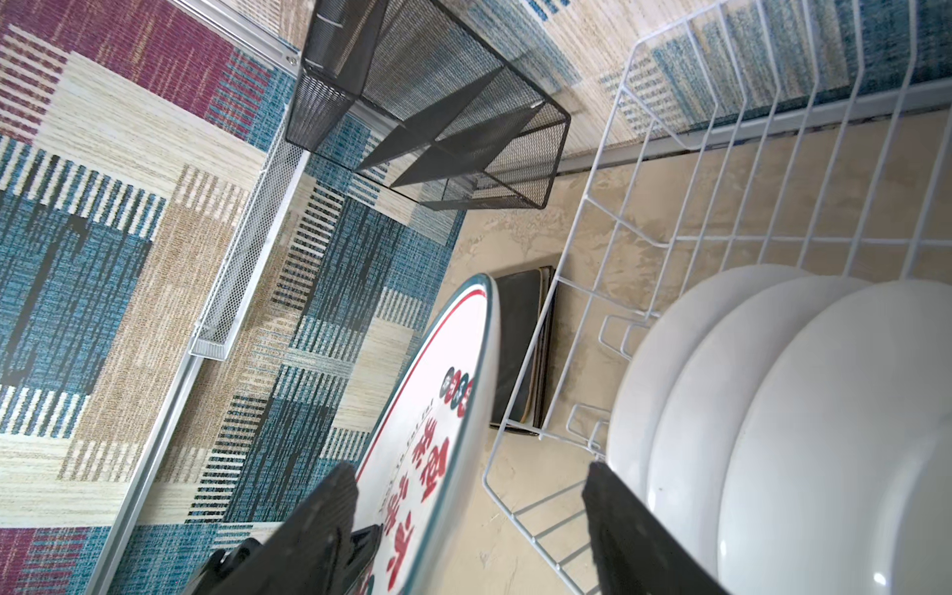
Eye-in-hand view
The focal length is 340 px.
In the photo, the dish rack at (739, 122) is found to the right of the gripper.
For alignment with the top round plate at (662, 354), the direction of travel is right.
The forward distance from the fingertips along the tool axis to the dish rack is 32 centimetres.
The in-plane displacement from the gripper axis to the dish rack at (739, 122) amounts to 28 centimetres right and 8 centimetres up.
